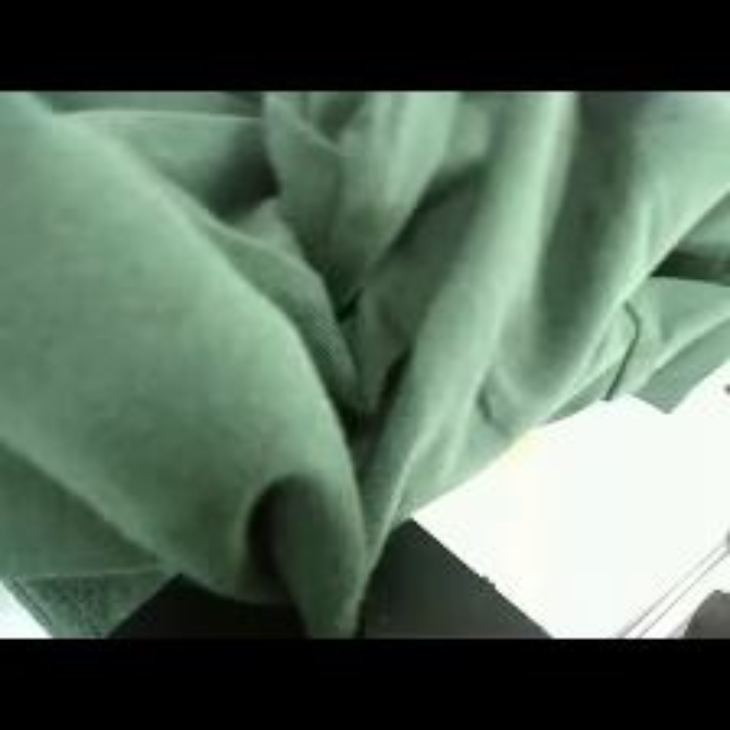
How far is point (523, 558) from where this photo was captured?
0.374 m

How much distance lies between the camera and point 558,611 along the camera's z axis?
405 mm

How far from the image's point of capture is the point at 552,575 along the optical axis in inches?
15.52
